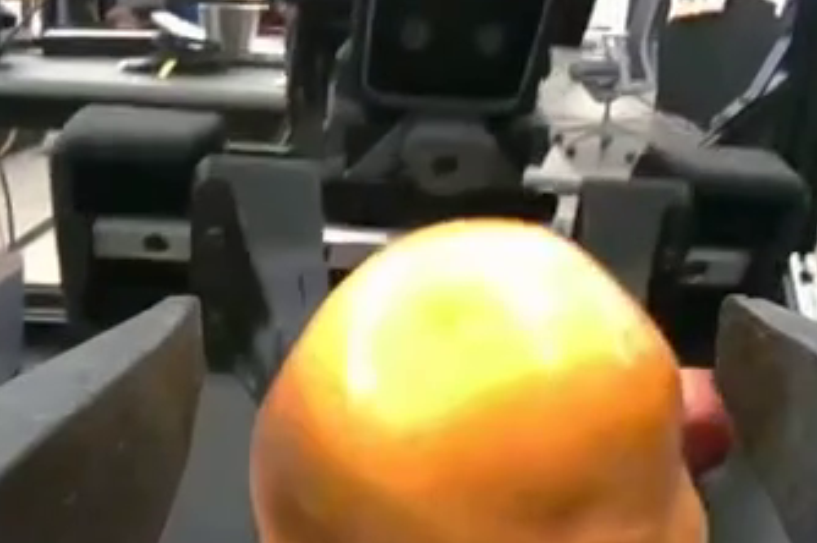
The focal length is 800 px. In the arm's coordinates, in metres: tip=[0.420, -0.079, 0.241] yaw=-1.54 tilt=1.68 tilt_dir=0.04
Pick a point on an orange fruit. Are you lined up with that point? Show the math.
Orange fruit: pixel (475, 492)
Where the gripper would land, going straight down: (466, 328)
Gap right in the picture ≈ 0.000 m
Gap up in the picture ≈ -0.024 m
Picture right, in the arm's axes = (cos(yaw), sin(yaw)) = (cos(-1.54), sin(-1.54)) = (0.031, -1.000)
Picture up, in the arm's axes = (-sin(yaw), cos(yaw)) = (1.000, 0.031)
Move = gap right * picture right + gap up * picture up = 0.000 * (0.031, -1.000) + (-0.024) * (1.000, 0.031) = (-0.024, -0.001) m
New position = tip + move = (0.420, -0.079) + (-0.024, -0.001) = (0.396, -0.080) m
Length of the move = sqrt((-0.024)^2 + (-0.001)^2) = 0.024 m
Lined up (within 0.02 m)? 0.024 >= 0.02, so no
